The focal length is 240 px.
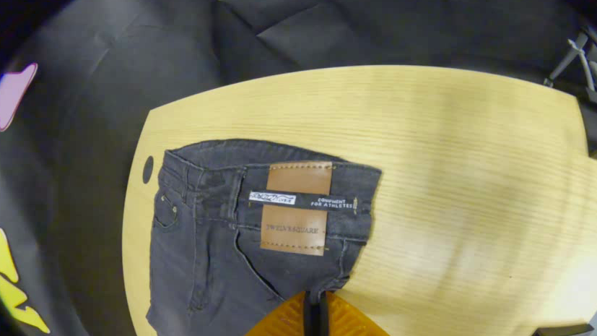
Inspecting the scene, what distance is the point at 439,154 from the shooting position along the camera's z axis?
134mm

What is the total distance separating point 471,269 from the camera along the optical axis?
10.2 cm

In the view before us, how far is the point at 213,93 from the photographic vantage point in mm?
291

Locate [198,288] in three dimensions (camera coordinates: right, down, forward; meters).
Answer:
(-0.117, 0.149, 0.210)

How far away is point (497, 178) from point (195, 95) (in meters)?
0.387

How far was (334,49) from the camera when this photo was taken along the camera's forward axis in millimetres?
646

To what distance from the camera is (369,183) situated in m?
0.150

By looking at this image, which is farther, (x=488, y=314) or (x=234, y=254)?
(x=234, y=254)

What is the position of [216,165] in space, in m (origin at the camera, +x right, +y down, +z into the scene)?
(-0.086, -0.005, 0.230)

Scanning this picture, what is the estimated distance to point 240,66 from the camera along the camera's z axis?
0.586m

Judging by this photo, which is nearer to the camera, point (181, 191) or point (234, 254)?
point (234, 254)

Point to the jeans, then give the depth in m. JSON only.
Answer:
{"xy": [211, 251], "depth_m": 0.209}

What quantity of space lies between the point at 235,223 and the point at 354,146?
12.6cm

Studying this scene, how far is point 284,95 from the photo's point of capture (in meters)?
0.215

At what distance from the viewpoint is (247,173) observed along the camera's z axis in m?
0.203

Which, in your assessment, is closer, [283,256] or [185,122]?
[283,256]

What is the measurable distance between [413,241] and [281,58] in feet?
2.359

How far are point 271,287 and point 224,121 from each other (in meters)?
0.204
